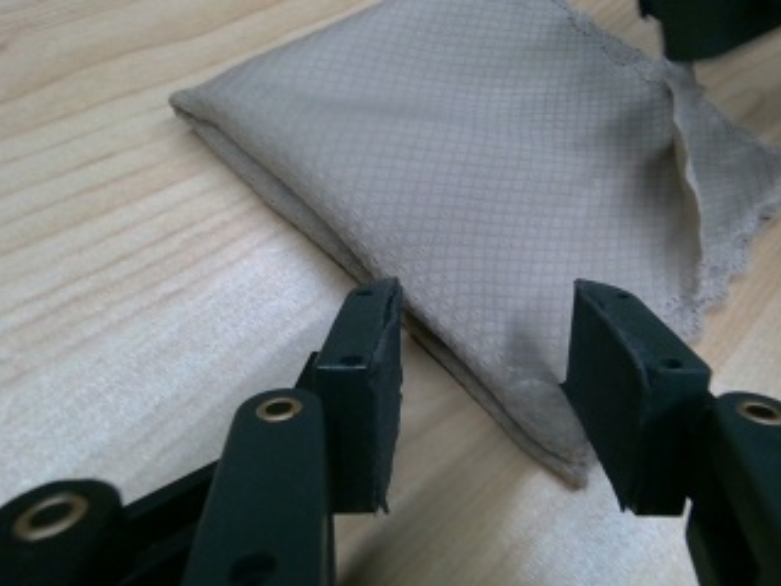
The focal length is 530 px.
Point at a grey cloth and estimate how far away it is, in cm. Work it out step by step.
Location: (501, 159)
Endpoints: (319, 34), (697, 331)
Size in the image = √((697 − 319)² + (331 − 34)²) = 481 px
True size ≈ 12.1 cm
Distance = focal length × true size / size in the image = 530 × 12.1 / 481 = 13.3 cm
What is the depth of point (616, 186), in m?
0.141
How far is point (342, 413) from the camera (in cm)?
7.0
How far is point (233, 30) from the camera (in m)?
0.147
